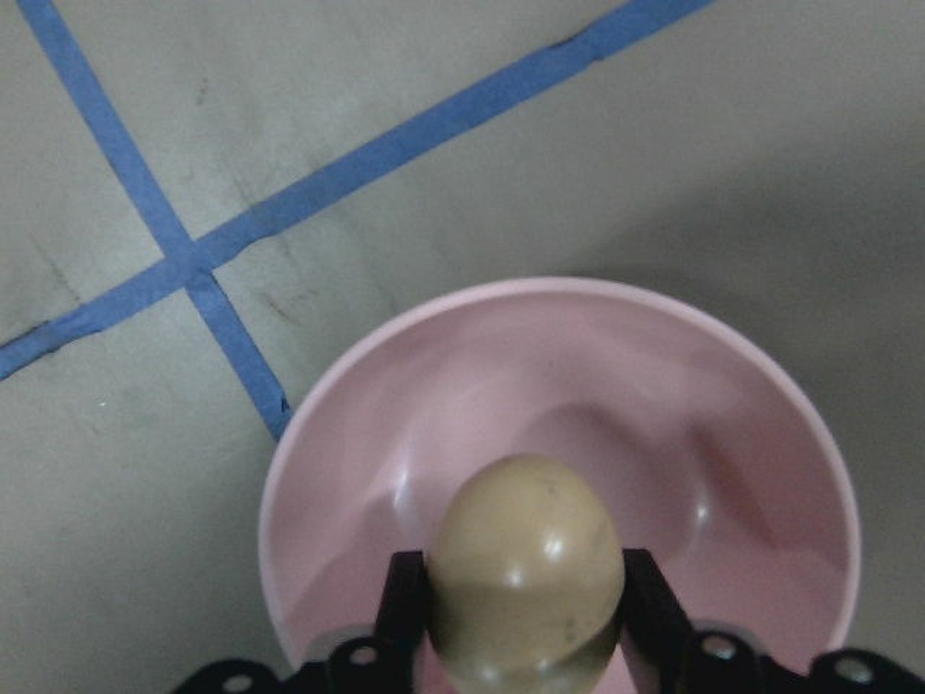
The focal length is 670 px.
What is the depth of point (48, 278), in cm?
20.9
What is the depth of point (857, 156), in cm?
18.0
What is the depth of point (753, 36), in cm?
17.6
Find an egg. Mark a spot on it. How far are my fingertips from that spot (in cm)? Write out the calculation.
Where the fingertips would meet: pixel (518, 589), depth: about 16.0 cm
Egg: pixel (525, 557), depth: about 13.3 cm
Forward = object depth - fingertip depth = 13.3 - 16.0 = -2.7 cm
Right of the fingertips: about -0.1 cm
Down from the fingertips: about -1.6 cm
Total distance = sqrt(forward^2 + right^2 + down^2) = sqrt((-2.7)^2 + (-0.1)^2 + (-1.6)^2) = 3.1 cm
